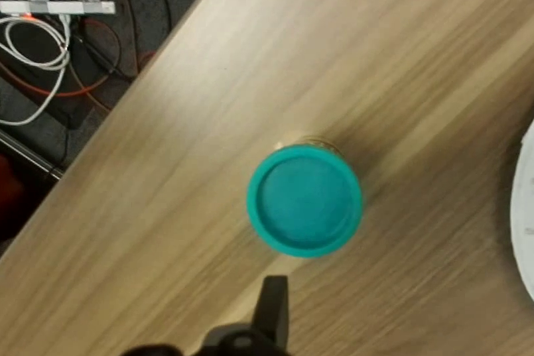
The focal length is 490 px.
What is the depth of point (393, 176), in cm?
26.0
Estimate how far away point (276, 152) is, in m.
0.204
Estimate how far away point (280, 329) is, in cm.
13.0
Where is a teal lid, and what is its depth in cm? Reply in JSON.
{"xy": [303, 196], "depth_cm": 21.4}
